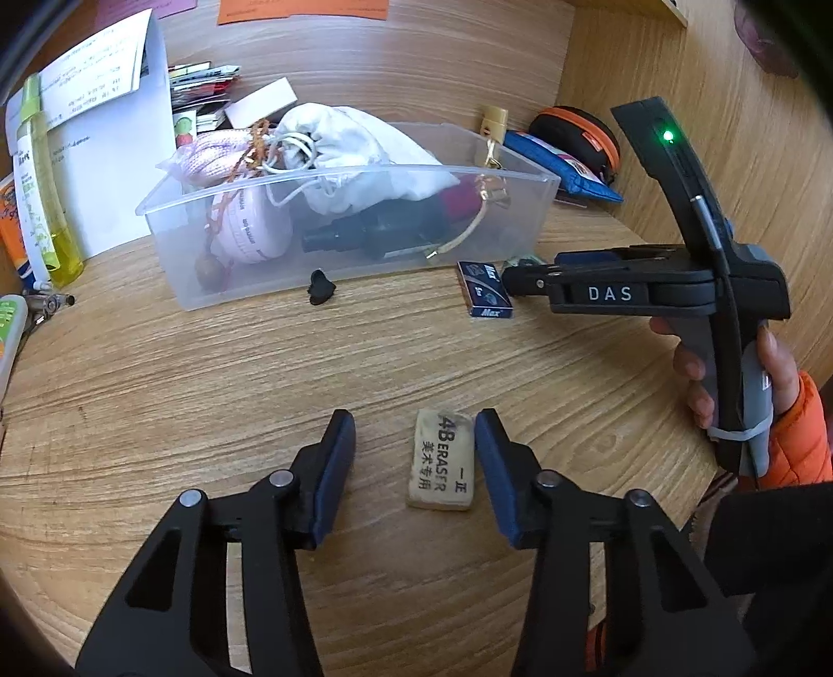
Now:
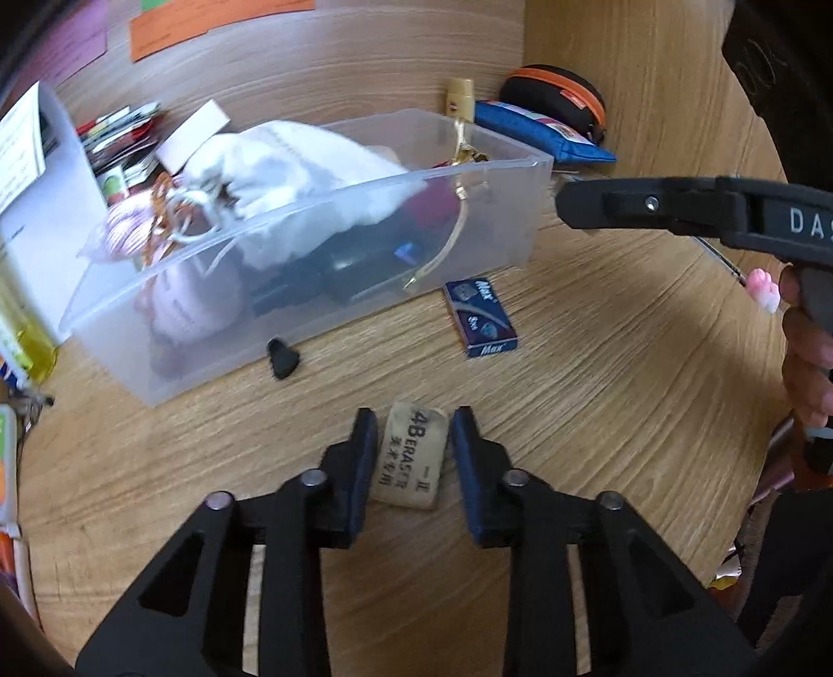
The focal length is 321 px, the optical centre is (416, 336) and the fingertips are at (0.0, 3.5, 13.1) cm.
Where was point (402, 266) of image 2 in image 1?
[428, 240]
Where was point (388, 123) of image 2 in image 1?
[430, 131]
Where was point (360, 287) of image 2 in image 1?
[393, 248]
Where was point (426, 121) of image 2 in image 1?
[462, 136]
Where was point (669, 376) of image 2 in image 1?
[638, 366]
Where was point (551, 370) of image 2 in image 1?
[536, 338]
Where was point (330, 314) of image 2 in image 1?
[364, 265]
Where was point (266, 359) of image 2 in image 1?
[305, 288]
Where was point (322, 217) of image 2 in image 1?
[380, 183]
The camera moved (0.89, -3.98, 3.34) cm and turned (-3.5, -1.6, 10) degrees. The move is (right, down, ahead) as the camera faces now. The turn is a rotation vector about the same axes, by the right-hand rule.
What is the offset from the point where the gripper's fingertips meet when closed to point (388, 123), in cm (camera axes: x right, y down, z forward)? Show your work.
Match in image 1: (430, 131)
Lens distortion: too large to triangulate
Depth ≈ 23.0 cm
Right of the camera ≈ -2.4 cm
Down from the camera ≈ -18.3 cm
From the fingertips = (right, down, depth) − fingertips = (-2.4, -18.3, 23.0) − (0.0, 3.5, 13.1) = (-2.4, -21.8, 9.9) cm
If I closed now, would that point be between the fingertips? no
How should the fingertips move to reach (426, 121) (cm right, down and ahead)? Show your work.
Match in image 1: (462, 136)
Lens distortion: too large to triangulate
Depth ≈ 21.9 cm
Right of the camera ≈ 0.8 cm
Down from the camera ≈ -17.6 cm
From the fingertips = (right, down, depth) − fingertips = (0.8, -17.6, 21.9) − (0.0, 3.5, 13.1) = (0.8, -21.1, 8.8) cm
If I closed now, would that point be between the fingertips? no
